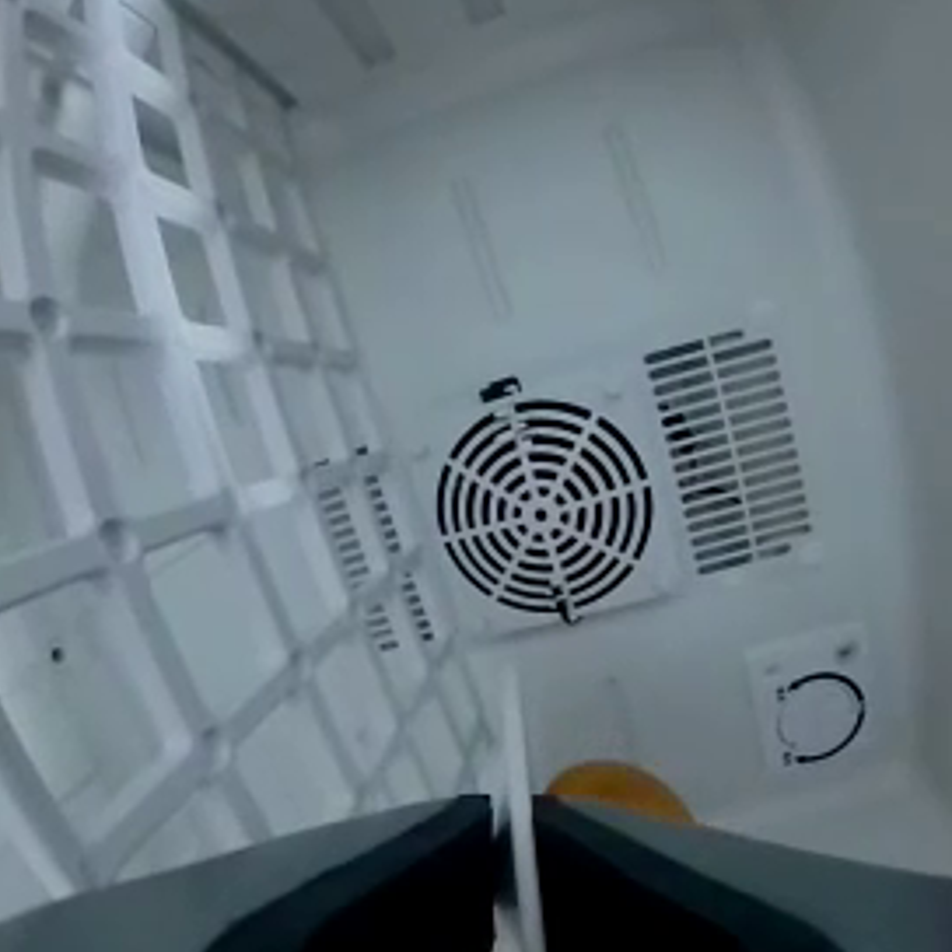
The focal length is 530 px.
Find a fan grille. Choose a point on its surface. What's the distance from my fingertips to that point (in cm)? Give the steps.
Where the fingertips would meet: at (532, 782), depth ≈ 11.0 cm
Fan grille: at (544, 488), depth ≈ 18.0 cm
Forward = object depth − fingertip depth = 18.0 − 11.0 = 7.0 cm
Right of the fingertips ≈ 0.9 cm
Down from the fingertips ≈ -7.1 cm
Distance = √(forward² + right² + down²) = √(7.0² + 0.9² + (-7.1)²) = 10.0 cm
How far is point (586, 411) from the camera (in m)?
0.175
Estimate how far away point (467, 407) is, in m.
0.180
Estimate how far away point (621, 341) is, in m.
0.170
